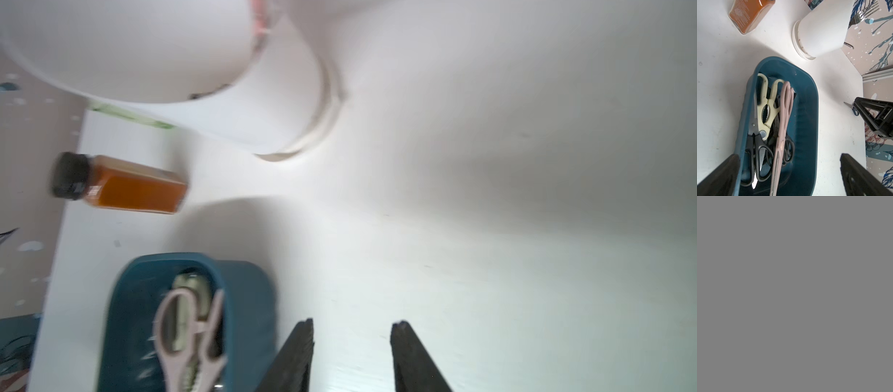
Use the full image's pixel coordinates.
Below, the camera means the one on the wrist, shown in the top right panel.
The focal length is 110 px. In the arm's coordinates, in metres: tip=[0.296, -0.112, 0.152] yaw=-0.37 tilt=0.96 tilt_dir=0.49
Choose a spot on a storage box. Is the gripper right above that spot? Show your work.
Storage box: pixel (806, 119)
Going straight down, the gripper lands at: (736, 138)
Error right in the image ~ 0.148 m
Error up in the image ~ 0.032 m
Image right, in the arm's axes = (cos(yaw), sin(yaw)) = (cos(-0.37), sin(-0.37)) = (0.932, -0.362)
Image up, in the arm's axes = (-sin(yaw), cos(yaw)) = (0.362, 0.932)
Move = error right * image right + error up * image up = 0.148 * (0.932, -0.362) + 0.032 * (0.362, 0.932) = (0.150, -0.024) m
Goal = tip + move = (0.296, -0.112) + (0.150, -0.024) = (0.446, -0.136) m
Distance to move = sqrt(0.150**2 + (-0.024)**2) = 0.152 m
Lined up (within 0.02 m)? 0.152 >= 0.02, so no
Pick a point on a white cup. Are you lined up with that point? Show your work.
White cup: pixel (820, 30)
Going straight down, the gripper lands at: (736, 138)
Error right in the image ~ 0.138 m
Error up in the image ~ 0.227 m
Image right, in the arm's axes = (cos(yaw), sin(yaw)) = (cos(-0.37), sin(-0.37)) = (0.932, -0.362)
Image up, in the arm's axes = (-sin(yaw), cos(yaw)) = (0.362, 0.932)
Move = error right * image right + error up * image up = 0.138 * (0.932, -0.362) + 0.227 * (0.362, 0.932) = (0.211, 0.162) m
Goal = tip + move = (0.296, -0.112) + (0.211, 0.162) = (0.507, 0.050) m
Distance to move = sqrt(0.211**2 + 0.162**2) = 0.266 m
Lined up (within 0.02 m)? 0.266 >= 0.02, so no
